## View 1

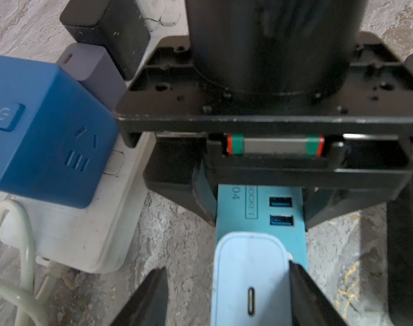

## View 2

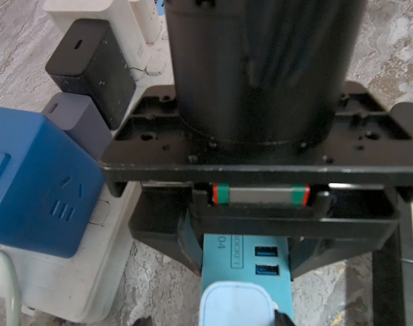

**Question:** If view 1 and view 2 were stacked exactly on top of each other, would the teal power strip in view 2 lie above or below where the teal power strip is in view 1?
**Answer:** below

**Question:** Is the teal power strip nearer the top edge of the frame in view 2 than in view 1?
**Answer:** no

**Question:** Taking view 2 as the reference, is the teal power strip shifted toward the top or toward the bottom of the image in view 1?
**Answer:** toward the top

